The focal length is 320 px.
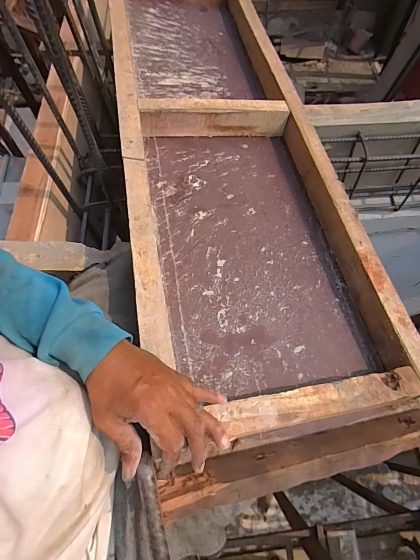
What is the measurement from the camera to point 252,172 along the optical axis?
2.034 feet

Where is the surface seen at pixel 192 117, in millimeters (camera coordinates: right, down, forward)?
(-31, -313, 611)

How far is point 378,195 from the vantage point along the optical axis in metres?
0.98

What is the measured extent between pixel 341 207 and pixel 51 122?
2.231 feet

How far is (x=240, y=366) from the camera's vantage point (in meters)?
0.43

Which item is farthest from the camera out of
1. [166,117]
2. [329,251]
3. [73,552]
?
[166,117]

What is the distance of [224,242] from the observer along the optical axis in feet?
1.74

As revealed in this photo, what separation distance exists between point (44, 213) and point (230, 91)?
493 millimetres

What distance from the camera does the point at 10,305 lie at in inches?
12.82

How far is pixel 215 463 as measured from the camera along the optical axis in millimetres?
361

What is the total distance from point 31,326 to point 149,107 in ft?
1.51

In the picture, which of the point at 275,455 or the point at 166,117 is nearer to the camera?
the point at 275,455

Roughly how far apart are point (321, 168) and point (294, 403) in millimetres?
421

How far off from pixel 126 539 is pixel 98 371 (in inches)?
7.93

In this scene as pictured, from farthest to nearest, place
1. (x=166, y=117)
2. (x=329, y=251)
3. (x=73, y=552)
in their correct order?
(x=166, y=117) > (x=329, y=251) > (x=73, y=552)

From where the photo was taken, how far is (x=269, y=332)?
1.521 feet

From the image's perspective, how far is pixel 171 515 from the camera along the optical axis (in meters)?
0.32

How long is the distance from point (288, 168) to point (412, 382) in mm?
448

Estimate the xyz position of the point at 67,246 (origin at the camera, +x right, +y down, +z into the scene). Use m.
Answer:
(-0.263, -0.063, 0.610)

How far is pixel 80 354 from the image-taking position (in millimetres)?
317

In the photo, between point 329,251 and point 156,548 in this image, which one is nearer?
point 156,548

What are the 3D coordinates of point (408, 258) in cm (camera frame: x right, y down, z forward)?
(81.5, -8.8, 125.2)

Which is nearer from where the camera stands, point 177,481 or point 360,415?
point 177,481
